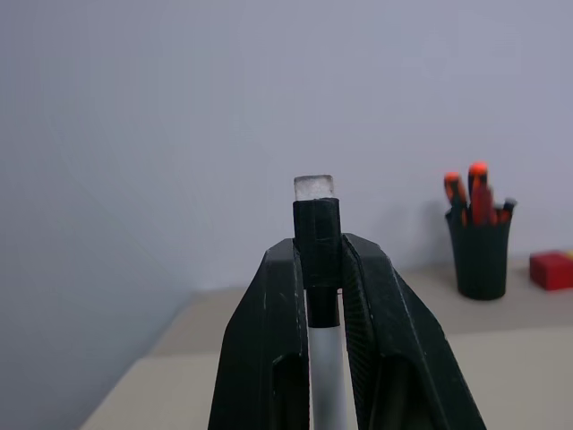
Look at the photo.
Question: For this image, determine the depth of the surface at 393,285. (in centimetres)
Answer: 7.2

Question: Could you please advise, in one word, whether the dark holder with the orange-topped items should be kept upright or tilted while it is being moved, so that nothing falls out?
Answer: Upright

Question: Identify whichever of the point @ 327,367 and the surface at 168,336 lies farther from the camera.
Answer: surface at 168,336

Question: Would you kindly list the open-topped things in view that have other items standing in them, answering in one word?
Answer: Cup

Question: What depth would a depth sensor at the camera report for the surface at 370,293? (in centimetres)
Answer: 6.9

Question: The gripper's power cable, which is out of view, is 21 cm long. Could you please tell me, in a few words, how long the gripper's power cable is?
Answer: 21 cm

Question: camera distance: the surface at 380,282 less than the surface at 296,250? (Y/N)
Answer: Y

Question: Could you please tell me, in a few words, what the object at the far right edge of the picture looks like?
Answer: A small red box or block

